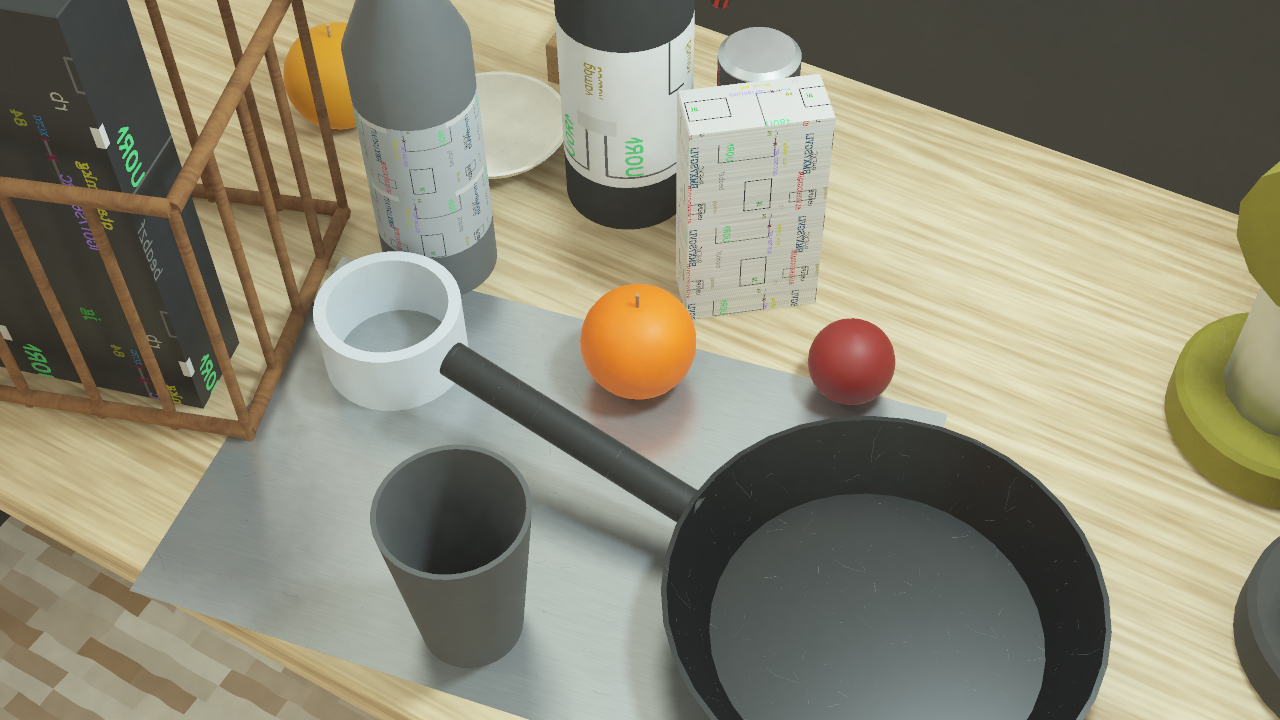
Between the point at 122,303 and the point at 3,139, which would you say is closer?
the point at 3,139

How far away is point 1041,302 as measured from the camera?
1038mm

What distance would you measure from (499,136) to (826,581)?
1.403 ft

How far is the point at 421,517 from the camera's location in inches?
33.60

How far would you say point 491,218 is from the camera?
1.036 metres

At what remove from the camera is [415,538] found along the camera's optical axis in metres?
0.858

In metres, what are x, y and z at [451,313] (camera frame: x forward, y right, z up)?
(0.975, -0.116, 0.029)

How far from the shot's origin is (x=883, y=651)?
34.34 inches

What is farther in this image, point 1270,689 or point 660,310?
point 660,310

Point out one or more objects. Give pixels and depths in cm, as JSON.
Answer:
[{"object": "pan", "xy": [856, 569], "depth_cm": 90.6}, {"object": "box", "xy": [751, 194], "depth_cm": 95.0}]

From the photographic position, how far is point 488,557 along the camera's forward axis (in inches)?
34.99

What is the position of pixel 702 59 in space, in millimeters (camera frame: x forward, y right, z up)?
(1196, 47, 228)

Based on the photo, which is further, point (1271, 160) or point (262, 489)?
point (1271, 160)

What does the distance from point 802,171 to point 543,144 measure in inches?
10.00

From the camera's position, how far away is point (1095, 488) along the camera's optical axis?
37.16 inches

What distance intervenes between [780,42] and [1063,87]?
41.9 centimetres

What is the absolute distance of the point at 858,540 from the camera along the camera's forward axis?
3.012ft

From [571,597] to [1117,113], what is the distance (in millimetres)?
691
